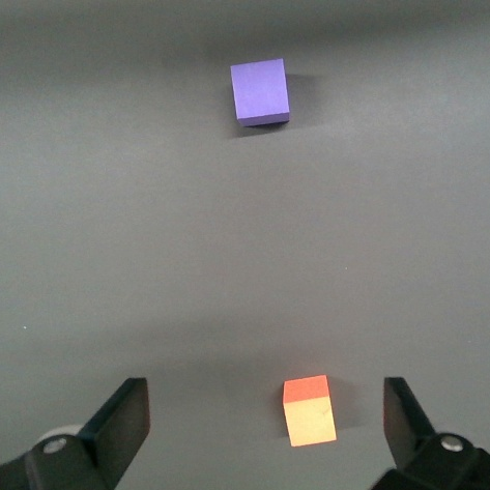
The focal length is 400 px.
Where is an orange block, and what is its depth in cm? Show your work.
Pixel: (308, 409)
Endpoints: (303, 378), (313, 443)
Apparent size = sqrt((313 - 303)^2 + (443 - 378)^2) = 66 px
Physical size: about 8.5 cm
Depth = focal length * physical size / apparent size = 400 * 8.5 / 66 = 51.5 cm
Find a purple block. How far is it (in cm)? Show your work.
Pixel: (259, 82)
Endpoints: (235, 96), (286, 89)
Apparent size = sqrt((286 - 235)^2 + (96 - 89)^2) = 51 px
Physical size: about 6.0 cm
Depth = focal length * physical size / apparent size = 400 * 6.0 / 51 = 47.1 cm
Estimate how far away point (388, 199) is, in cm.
53.3
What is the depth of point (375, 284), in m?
0.551
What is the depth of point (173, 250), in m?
0.550
